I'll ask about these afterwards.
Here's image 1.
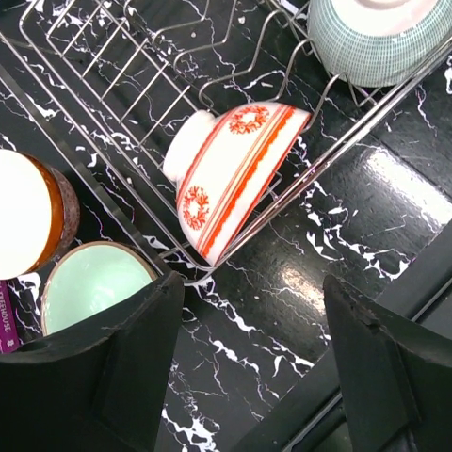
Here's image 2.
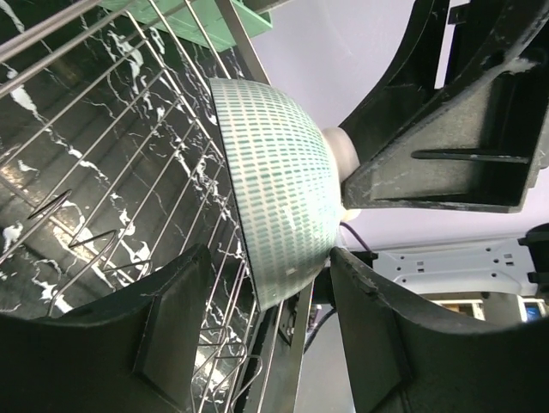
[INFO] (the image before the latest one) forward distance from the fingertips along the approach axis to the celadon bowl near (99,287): 9.5 cm.
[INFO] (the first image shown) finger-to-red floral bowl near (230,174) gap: 6.1 cm.
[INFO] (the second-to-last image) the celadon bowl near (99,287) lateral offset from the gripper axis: Left 14.6 cm.
